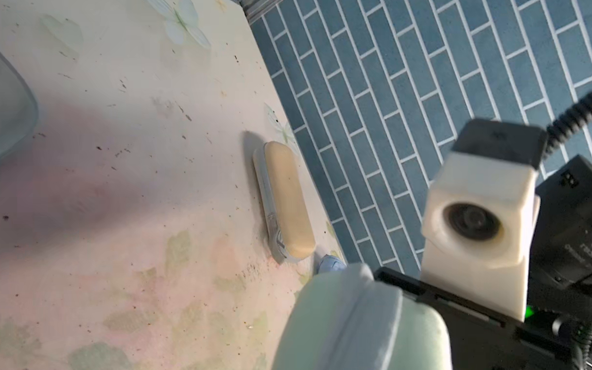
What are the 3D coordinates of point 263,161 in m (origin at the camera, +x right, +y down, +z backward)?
(-0.043, -0.030, -0.493)

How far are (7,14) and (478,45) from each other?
2.061ft

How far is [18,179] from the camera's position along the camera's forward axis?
27.4 cm

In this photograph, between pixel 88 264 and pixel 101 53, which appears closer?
pixel 88 264

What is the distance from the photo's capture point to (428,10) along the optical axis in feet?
1.937

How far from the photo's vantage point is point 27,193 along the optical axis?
0.904 feet

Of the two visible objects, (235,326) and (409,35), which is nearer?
(235,326)

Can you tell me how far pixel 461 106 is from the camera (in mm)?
594

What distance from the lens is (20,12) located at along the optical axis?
32.4cm

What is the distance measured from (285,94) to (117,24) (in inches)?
15.03

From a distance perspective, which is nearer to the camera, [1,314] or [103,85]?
[1,314]

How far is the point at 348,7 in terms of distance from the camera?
65.4cm

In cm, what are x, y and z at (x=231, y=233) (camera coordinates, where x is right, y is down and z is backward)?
(-7.7, 5.9, -43.0)

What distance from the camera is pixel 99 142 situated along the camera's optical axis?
13.21 inches

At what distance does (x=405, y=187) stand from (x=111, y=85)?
0.523m

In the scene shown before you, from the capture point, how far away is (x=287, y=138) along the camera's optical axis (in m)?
0.655

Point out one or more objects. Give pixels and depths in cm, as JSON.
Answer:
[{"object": "beige sleeve", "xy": [286, 198], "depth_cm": 47.9}, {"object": "side wall", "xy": [447, 61], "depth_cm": 59.1}]

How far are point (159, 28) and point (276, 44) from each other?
31.9 cm
